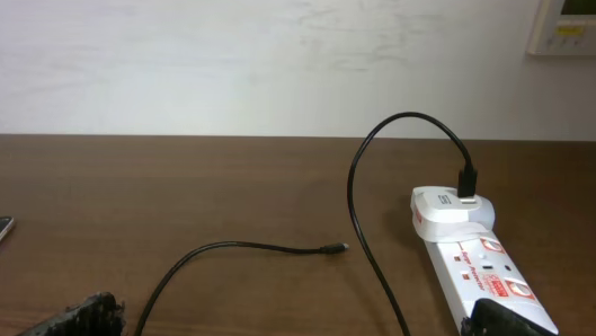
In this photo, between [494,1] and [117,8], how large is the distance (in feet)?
1.788

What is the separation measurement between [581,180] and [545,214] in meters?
0.125

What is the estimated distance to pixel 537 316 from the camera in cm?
26.8

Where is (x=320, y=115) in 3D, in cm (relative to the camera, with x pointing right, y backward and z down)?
(3.7, -61.0, -8.6)

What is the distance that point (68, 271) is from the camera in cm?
34.1

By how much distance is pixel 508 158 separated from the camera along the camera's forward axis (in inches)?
21.82

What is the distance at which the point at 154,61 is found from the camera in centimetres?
57.8

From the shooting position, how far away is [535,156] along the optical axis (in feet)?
1.845

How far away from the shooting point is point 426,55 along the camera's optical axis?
56.0 centimetres

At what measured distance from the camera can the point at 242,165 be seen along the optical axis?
0.536 meters

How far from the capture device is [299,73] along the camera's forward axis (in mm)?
580

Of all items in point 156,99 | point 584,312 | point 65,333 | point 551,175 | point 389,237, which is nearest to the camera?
point 65,333

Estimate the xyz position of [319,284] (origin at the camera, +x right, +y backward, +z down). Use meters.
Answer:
(0.019, -0.328, 0.106)

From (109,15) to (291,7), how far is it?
0.892 feet

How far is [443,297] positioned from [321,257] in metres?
0.115

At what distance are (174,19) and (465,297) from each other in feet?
1.721

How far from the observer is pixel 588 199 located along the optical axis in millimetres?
455

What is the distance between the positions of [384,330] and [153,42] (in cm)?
51.7

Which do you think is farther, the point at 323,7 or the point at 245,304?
the point at 323,7

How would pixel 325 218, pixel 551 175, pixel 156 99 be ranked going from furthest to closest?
1. pixel 156 99
2. pixel 551 175
3. pixel 325 218

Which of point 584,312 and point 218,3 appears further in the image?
point 218,3

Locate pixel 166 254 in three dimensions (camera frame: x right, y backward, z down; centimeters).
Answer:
(-13.3, -36.4, 8.7)

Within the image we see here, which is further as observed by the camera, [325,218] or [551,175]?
[551,175]
